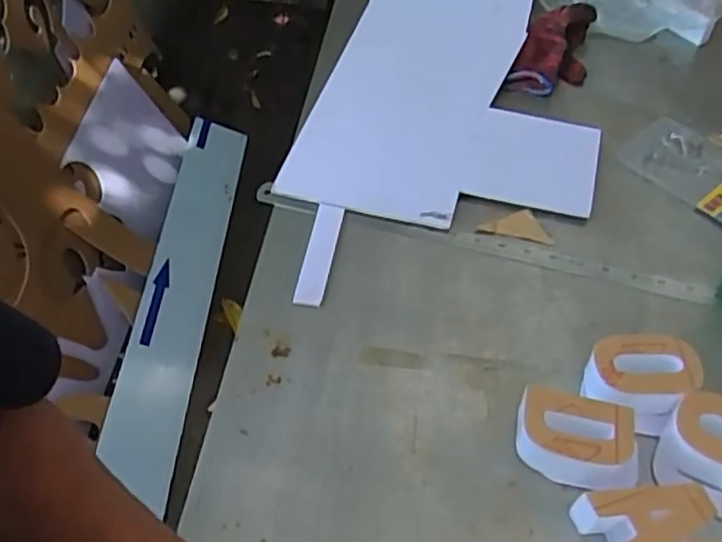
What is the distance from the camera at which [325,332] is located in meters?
0.656

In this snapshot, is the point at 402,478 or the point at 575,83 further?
the point at 575,83

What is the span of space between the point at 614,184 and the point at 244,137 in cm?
125.7

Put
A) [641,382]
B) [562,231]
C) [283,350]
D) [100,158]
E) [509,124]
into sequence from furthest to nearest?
1. [100,158]
2. [509,124]
3. [562,231]
4. [283,350]
5. [641,382]

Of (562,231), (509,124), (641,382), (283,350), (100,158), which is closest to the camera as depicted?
(641,382)

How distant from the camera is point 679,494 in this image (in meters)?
0.520

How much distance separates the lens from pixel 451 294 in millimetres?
675

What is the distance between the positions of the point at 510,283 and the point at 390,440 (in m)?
0.199

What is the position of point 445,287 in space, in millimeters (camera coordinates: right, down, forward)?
(82, 15, 680)

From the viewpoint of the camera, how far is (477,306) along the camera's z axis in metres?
0.666

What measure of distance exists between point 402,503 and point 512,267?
0.257 m

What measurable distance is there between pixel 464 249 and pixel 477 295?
57 millimetres

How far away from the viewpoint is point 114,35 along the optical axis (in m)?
1.572

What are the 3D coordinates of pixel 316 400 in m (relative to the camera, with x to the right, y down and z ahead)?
(-0.040, 0.114, 0.620)

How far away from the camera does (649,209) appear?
28.77 inches

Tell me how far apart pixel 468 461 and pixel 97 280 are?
3.576 feet

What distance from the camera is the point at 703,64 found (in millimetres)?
891

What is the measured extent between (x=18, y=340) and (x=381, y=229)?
1.529ft

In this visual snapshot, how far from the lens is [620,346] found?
1.953 feet

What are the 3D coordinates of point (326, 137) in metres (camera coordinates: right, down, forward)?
(-0.043, -0.167, 0.841)

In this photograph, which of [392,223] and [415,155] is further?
[415,155]

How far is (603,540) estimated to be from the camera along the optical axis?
54.7 centimetres

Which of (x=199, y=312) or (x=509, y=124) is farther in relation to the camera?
(x=199, y=312)
